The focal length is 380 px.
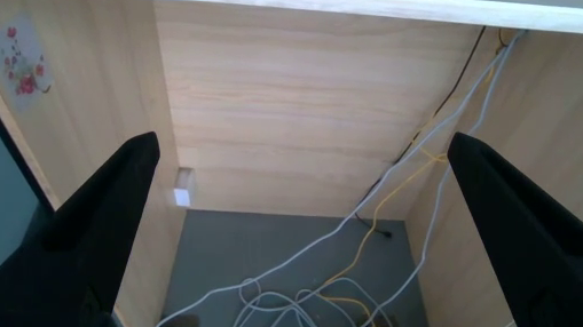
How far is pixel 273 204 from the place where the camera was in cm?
130.9

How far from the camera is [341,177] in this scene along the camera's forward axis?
3.984 feet

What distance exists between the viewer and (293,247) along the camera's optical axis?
4.200 feet

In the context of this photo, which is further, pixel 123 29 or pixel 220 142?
pixel 220 142

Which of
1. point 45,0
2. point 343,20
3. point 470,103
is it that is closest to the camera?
point 45,0

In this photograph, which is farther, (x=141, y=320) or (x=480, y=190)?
(x=141, y=320)

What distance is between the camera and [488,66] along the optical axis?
2.937 ft

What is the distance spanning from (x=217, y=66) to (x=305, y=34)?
0.728 feet

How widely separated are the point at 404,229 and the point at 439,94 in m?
0.552

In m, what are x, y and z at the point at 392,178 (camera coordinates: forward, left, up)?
(1.218, -0.321, -0.050)

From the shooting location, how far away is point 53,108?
457 millimetres

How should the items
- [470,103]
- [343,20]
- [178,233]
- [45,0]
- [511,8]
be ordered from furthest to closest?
[178,233] > [470,103] > [343,20] > [45,0] > [511,8]

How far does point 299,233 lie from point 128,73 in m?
0.813

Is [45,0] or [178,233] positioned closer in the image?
[45,0]

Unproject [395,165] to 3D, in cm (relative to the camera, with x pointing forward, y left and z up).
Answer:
(116.7, -31.8, -0.6)

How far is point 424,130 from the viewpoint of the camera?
1067mm

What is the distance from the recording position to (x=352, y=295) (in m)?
1.195

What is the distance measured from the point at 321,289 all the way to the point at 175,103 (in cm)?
71.0

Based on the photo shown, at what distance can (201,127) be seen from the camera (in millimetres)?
1039

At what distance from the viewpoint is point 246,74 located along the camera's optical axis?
92.5 cm

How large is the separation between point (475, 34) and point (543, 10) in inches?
25.66

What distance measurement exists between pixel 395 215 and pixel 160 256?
799 millimetres

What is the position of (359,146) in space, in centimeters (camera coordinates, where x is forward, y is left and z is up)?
(111.6, -19.8, 4.7)
